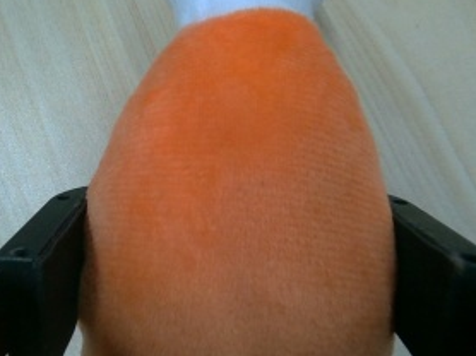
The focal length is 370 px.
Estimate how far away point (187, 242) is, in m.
0.068
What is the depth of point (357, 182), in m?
0.074
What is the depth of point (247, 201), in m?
0.067
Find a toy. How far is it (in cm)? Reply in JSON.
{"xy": [240, 199], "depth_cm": 6.8}
